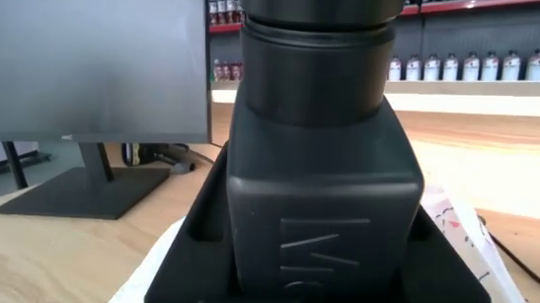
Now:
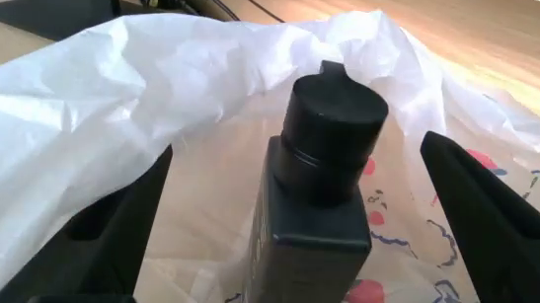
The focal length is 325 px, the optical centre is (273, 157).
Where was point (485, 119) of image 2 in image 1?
hidden
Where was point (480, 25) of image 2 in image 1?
hidden
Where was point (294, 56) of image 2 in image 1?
hidden
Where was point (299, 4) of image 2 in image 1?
hidden
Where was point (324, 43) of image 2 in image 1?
hidden
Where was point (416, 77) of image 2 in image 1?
hidden
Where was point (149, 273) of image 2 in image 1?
out of view
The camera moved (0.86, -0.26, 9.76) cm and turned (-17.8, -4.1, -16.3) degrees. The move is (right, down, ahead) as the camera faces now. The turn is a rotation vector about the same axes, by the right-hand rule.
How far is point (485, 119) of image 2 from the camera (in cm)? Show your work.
In image 1: hidden, so can't triangulate
Estimated depth ≈ 18.7 cm
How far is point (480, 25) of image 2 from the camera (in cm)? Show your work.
In image 1: hidden, so can't triangulate
Estimated depth ≈ 34.4 cm
